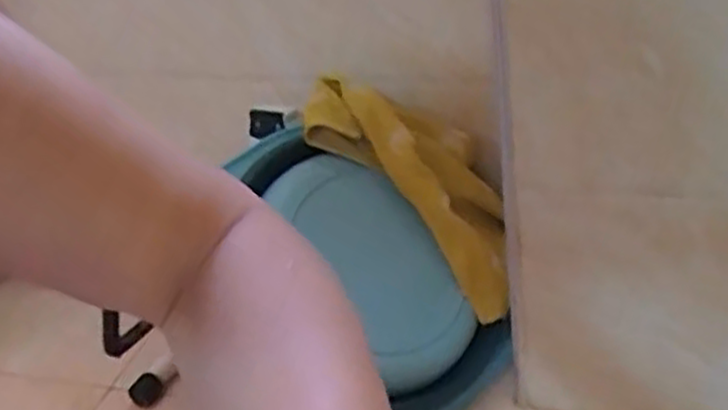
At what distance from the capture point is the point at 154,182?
291 millimetres

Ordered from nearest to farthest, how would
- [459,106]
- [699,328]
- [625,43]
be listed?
[625,43] → [699,328] → [459,106]

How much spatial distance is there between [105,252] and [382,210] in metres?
0.63

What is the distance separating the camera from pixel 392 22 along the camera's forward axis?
3.039ft

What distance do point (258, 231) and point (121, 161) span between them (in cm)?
6.3

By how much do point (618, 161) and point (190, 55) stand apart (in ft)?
1.91

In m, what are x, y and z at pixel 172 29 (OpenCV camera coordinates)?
(-0.241, -0.222, 1.027)

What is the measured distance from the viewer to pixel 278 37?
3.286ft

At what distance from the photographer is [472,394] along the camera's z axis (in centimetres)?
90.9

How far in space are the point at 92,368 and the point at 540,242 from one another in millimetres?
599

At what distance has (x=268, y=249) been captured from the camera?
1.033ft

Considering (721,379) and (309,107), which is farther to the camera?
(309,107)

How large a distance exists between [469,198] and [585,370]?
9.27 inches

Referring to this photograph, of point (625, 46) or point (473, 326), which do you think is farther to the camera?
point (473, 326)

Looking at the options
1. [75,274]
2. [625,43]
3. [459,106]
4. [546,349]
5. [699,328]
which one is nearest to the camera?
[75,274]

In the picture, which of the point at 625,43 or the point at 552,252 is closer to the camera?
the point at 625,43

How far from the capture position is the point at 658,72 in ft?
2.10

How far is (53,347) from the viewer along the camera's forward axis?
1.05m

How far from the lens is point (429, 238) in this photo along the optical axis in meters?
0.90

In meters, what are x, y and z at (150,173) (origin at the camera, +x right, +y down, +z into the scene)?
(-0.075, -0.011, 0.291)

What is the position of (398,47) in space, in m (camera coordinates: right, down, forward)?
(0.041, -0.185, 0.940)

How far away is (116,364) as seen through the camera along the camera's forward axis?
1028mm

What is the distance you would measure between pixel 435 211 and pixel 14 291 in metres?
0.58
